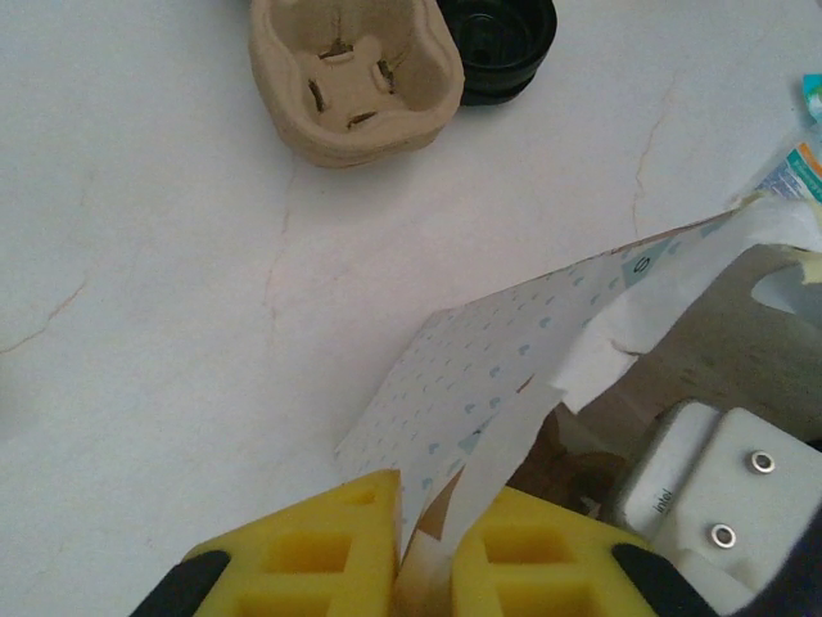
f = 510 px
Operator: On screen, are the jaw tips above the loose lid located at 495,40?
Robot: no
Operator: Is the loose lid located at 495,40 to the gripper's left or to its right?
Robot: right
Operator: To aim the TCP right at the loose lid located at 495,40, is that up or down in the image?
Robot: up
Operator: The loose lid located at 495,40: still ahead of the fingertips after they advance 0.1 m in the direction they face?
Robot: yes
